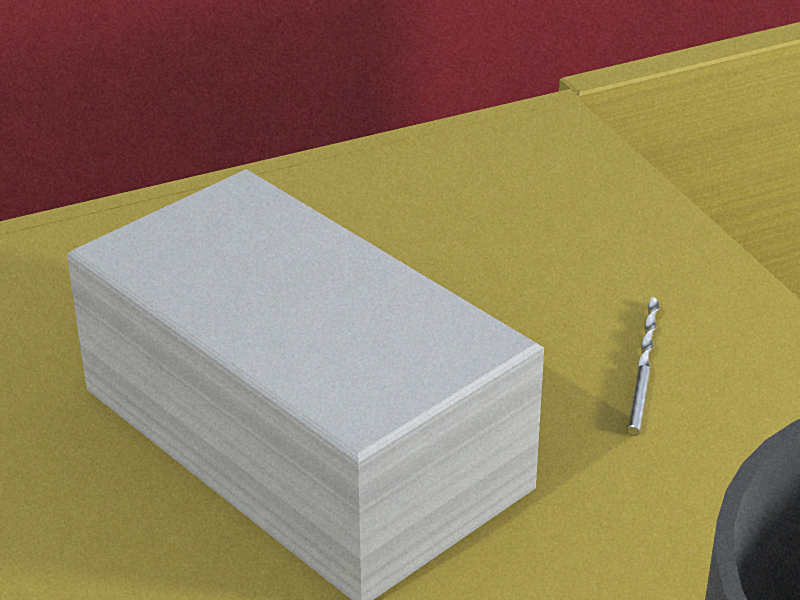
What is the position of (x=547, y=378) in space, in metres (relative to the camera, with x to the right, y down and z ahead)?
(0.041, 0.022, 0.468)

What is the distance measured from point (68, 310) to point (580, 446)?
0.521 feet

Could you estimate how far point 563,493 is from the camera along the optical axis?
43.0cm

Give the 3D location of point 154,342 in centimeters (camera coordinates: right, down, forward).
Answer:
(-6.2, 1.1, 41.9)

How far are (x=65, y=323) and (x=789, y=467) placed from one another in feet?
0.833

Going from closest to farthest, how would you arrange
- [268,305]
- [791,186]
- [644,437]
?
[268,305] → [644,437] → [791,186]

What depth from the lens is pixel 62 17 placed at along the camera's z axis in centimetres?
100.8

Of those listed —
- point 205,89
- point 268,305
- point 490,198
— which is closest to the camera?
point 268,305

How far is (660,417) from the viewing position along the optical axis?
0.454 metres

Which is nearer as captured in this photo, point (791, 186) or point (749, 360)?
point (749, 360)

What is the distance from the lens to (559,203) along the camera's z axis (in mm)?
541

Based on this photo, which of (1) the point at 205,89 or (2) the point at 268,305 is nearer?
(2) the point at 268,305

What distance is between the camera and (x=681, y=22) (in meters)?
1.249

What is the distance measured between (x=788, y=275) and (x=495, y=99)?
526 millimetres

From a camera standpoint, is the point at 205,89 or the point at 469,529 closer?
the point at 469,529

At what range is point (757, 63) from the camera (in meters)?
0.630

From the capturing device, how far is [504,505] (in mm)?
422

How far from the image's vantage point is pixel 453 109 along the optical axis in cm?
119.0

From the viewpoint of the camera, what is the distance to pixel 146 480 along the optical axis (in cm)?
43.4

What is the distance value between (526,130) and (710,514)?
196 mm

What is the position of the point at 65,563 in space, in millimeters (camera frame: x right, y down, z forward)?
(-82, 65, 410)

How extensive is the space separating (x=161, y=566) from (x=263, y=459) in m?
0.038

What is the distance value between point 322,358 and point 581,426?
0.089 meters
